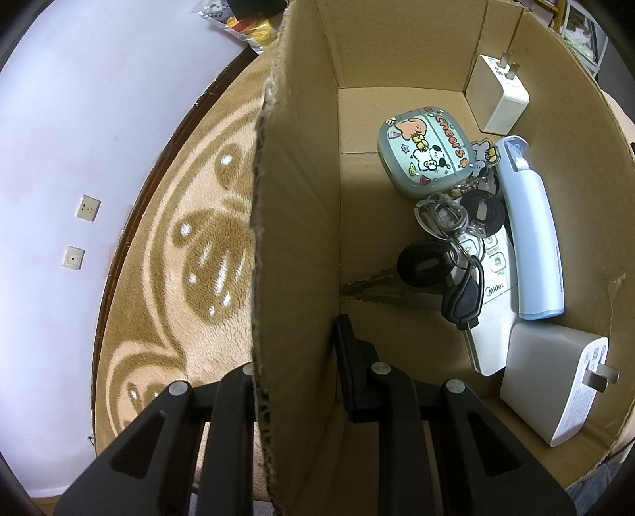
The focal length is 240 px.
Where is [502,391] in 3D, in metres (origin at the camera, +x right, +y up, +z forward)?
(0.119, -0.083, 0.102)

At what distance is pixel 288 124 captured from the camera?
0.063m

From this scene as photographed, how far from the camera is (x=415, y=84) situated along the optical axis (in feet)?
0.500

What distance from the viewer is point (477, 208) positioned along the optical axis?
0.113m

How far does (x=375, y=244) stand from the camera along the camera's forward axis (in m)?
0.148

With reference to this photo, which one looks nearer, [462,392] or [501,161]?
[462,392]

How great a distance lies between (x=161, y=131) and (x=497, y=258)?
110.2 cm

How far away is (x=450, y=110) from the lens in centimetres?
14.6

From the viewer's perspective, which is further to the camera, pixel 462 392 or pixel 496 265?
pixel 496 265

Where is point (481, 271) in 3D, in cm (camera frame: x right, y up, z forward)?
(9.0, -0.6, 11.0)

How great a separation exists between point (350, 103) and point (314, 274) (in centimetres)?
15.2

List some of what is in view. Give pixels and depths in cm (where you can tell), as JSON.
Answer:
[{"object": "cardboard box", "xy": [397, 52]}, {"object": "cartoon earbud case", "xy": [427, 157], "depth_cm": 11.8}, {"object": "white remote", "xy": [490, 302], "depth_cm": 11.3}, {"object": "charger", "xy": [556, 387]}]

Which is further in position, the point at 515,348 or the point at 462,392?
the point at 515,348

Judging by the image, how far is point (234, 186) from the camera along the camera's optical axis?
20.3 cm

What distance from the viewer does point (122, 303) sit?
23.1 cm

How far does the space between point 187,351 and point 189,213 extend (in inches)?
5.15

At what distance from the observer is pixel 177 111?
0.766m

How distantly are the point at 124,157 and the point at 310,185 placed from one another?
99.9cm
